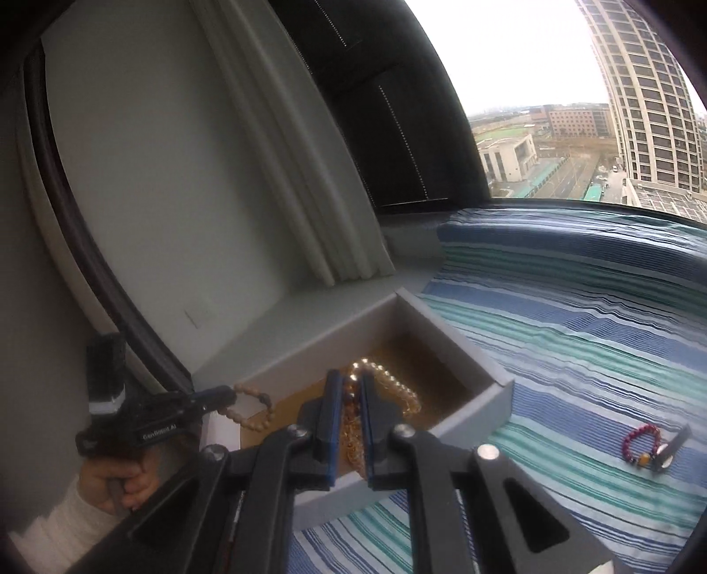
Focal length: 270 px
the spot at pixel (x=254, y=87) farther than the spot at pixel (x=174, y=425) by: 0.42 metres.
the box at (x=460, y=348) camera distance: 0.37 metres.
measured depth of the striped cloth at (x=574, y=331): 0.37 metres.
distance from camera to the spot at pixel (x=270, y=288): 1.00 metres.
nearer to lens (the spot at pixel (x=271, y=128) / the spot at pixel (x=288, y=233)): The spot at pixel (x=271, y=128).
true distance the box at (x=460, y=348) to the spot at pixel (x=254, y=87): 0.93 metres.
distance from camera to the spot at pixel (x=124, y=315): 0.65 metres.
